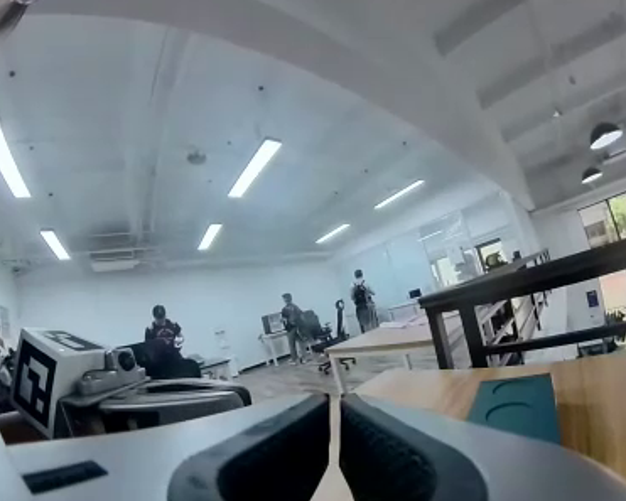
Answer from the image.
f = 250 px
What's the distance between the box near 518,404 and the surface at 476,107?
15.8 ft.
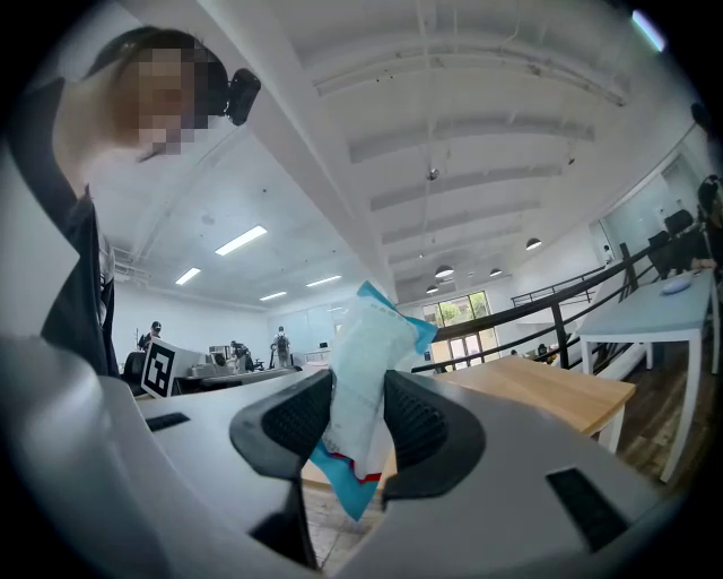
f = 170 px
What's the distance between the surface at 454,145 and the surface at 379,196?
6.2 ft.
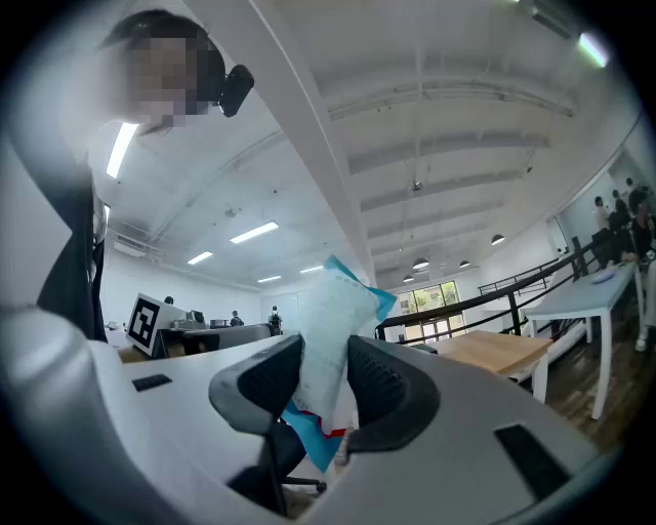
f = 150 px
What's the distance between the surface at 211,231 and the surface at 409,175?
19.0 ft.
